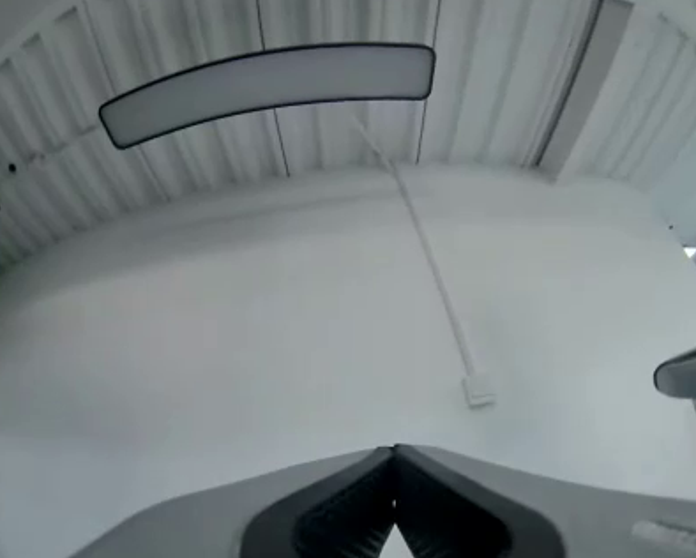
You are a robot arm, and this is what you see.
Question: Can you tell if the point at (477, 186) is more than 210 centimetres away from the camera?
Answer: No

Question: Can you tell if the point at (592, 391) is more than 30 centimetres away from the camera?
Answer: Yes

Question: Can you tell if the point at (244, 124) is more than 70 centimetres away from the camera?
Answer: Yes

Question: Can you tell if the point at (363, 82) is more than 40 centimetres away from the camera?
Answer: Yes

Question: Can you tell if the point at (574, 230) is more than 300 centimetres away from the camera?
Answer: No

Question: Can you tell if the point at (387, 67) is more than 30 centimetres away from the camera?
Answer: Yes

